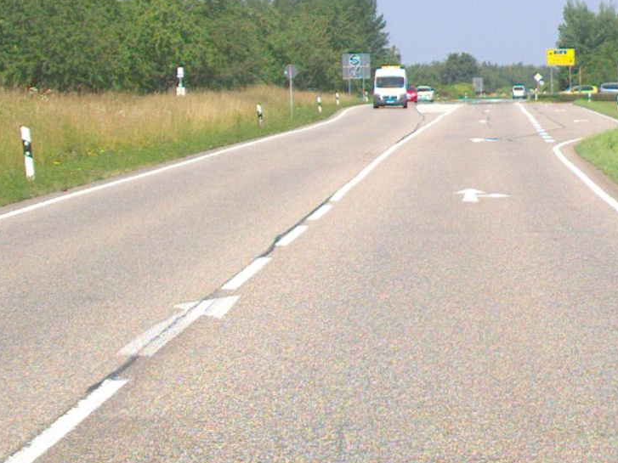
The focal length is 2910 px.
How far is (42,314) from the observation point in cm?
2051

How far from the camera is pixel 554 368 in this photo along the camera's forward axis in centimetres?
1625

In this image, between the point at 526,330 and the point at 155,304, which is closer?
the point at 526,330

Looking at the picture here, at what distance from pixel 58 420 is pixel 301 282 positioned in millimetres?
9757

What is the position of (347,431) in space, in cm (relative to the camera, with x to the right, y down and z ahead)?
(18, 92, 1353)

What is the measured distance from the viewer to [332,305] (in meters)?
21.2

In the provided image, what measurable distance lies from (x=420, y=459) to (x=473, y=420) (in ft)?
4.45

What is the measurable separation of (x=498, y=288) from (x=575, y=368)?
683 centimetres

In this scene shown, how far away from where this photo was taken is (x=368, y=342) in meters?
18.2

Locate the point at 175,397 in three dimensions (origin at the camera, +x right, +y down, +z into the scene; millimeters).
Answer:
(-683, 846, 15073)

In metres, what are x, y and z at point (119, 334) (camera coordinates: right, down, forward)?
(-1.22, 0.66, 18.93)

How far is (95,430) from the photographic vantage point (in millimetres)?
13657

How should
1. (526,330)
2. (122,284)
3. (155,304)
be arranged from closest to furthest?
1. (526,330)
2. (155,304)
3. (122,284)

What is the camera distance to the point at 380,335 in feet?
61.1

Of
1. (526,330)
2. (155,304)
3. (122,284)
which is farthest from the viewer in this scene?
(122,284)

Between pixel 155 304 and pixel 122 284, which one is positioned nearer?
pixel 155 304

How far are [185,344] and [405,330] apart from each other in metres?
1.58

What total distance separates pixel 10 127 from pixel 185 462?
44285 mm

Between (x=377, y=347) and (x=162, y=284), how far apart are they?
5950 millimetres

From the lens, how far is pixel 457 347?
58.5 ft

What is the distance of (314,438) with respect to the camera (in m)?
13.2

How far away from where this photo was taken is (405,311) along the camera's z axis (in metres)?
20.6
